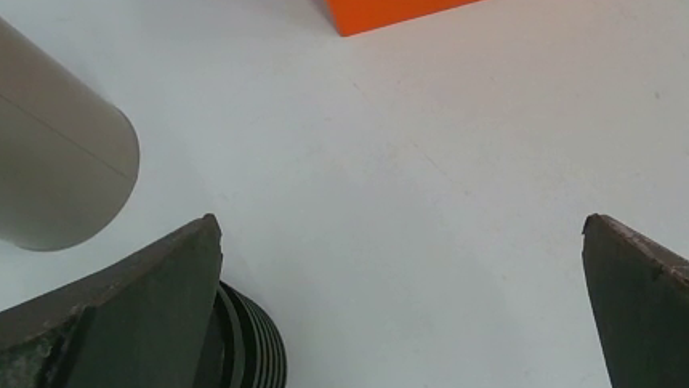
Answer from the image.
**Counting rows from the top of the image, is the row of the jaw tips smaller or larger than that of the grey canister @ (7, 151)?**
larger

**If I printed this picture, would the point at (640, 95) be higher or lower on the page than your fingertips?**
higher

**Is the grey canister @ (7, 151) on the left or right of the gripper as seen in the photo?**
left

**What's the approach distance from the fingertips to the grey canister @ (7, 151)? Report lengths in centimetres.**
about 11.0 centimetres

